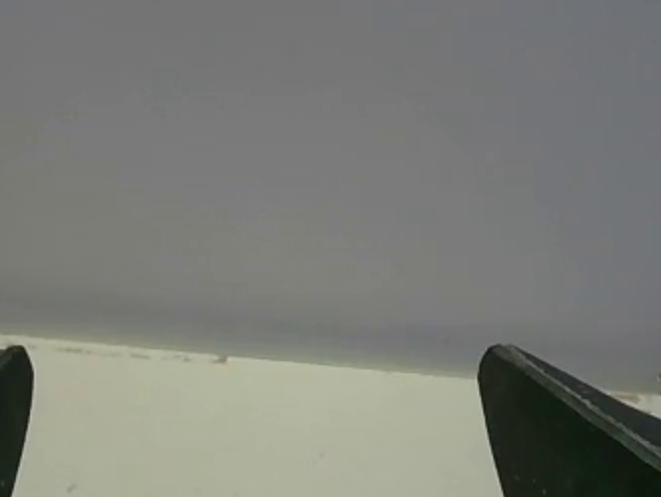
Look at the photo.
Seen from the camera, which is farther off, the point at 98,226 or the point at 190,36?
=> the point at 98,226
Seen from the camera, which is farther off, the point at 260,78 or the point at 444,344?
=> the point at 444,344
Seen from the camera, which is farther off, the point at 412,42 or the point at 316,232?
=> the point at 316,232
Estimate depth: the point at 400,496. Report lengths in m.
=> 0.681 meters
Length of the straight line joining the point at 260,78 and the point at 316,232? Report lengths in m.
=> 0.165 meters
